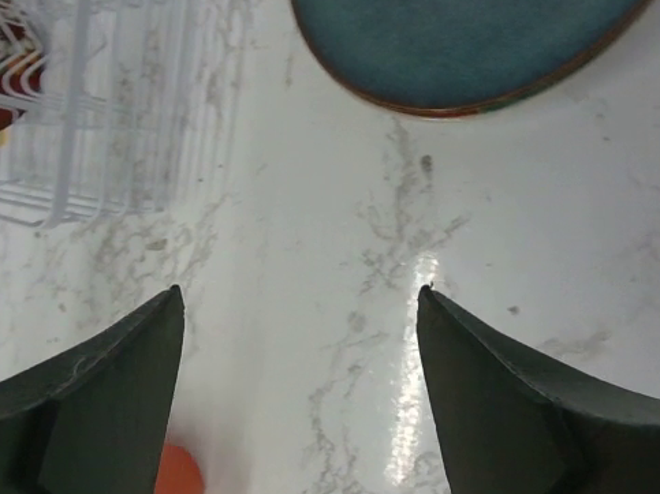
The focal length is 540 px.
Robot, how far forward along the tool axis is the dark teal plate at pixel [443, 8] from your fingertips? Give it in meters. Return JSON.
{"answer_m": 0.200}

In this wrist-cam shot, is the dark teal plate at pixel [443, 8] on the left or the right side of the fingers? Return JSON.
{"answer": "right"}

